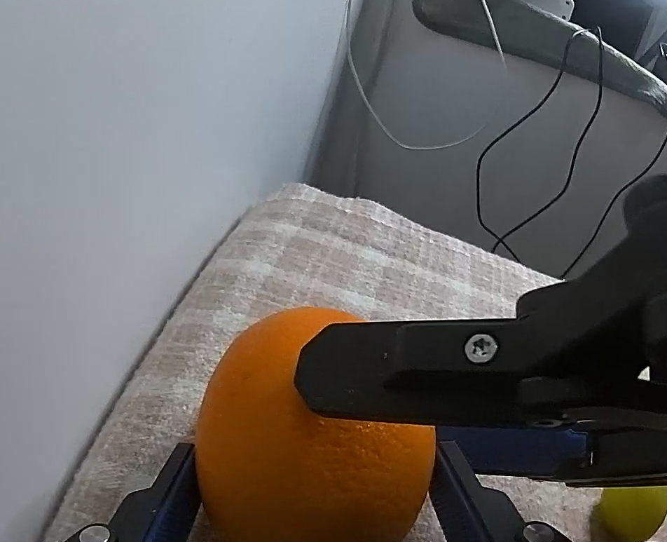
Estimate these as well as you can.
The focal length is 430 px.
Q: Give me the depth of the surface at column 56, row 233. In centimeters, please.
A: around 9.6 centimetres
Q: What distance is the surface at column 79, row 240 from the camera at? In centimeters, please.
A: around 10.7 centimetres
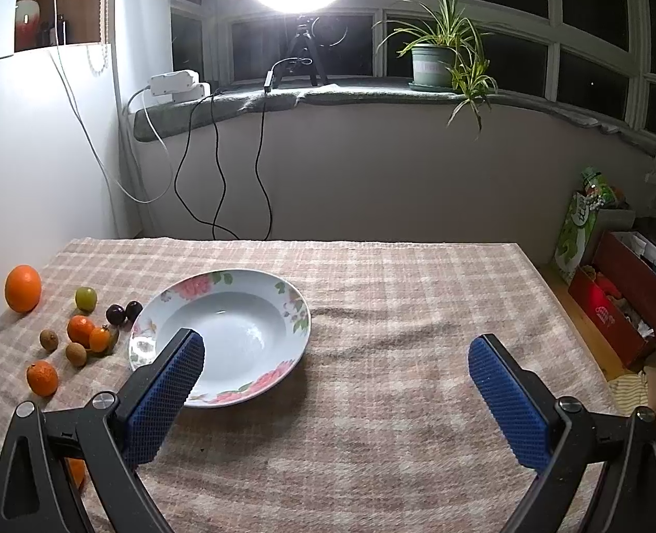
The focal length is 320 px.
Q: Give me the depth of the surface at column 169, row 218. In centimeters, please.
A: around 75.1 centimetres
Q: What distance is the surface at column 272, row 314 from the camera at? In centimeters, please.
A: around 31.4 centimetres
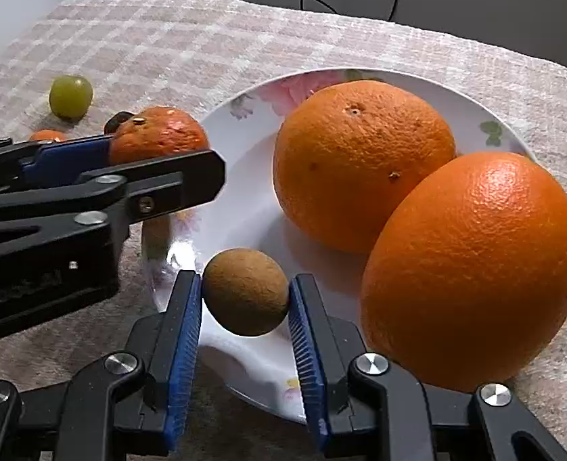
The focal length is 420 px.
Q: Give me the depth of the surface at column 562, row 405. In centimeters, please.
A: around 13.3 centimetres
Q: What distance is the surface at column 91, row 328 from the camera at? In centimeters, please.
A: around 17.0 centimetres
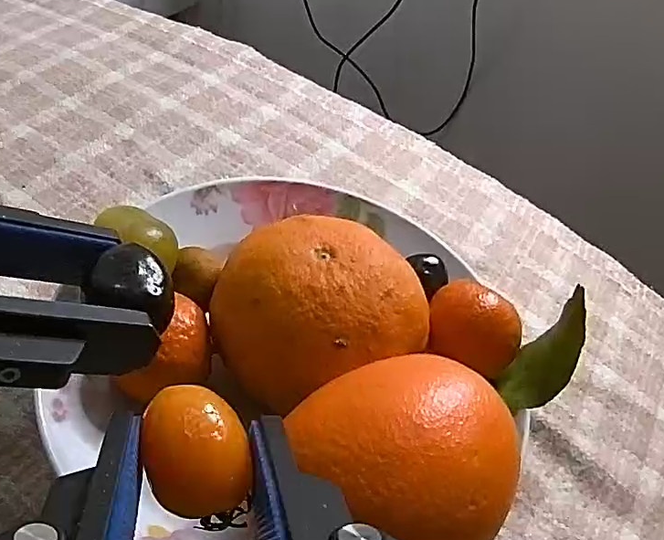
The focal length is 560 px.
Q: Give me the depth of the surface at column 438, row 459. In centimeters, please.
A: around 12.0 centimetres
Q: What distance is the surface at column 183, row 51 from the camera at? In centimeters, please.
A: around 36.4 centimetres
